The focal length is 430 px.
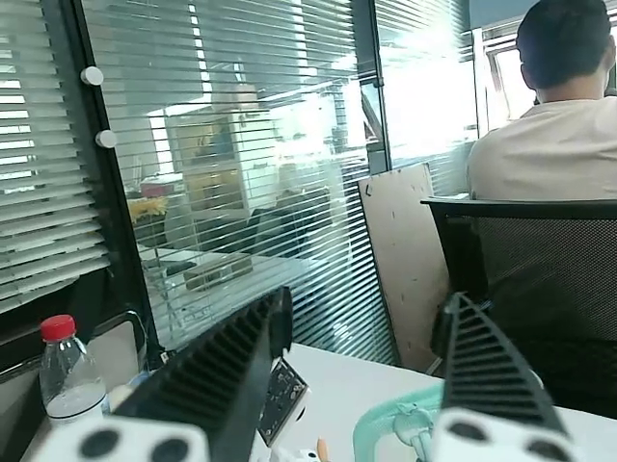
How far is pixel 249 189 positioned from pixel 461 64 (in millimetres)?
1156

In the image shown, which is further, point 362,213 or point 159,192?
point 362,213

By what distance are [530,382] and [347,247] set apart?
111.7cm

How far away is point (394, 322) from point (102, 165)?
2.717 feet

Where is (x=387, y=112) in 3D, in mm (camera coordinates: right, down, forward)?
(216, -376, 1371)

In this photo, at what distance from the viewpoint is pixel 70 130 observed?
71.4 centimetres

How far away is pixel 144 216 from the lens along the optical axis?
0.826 metres

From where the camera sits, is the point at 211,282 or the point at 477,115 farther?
the point at 477,115

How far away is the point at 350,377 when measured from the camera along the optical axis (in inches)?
26.33

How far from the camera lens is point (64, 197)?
2.323 ft

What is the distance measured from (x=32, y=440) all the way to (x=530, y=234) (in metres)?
0.802

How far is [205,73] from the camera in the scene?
918mm

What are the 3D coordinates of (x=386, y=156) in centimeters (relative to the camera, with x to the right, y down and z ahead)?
(21.1, -23.5, 135.9)

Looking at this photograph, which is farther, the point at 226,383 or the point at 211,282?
the point at 211,282

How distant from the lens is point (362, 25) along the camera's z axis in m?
1.285

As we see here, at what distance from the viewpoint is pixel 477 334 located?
0.339ft

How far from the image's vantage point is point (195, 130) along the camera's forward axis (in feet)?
2.952

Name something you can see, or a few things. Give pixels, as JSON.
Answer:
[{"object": "water bottle", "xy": [67, 376]}]
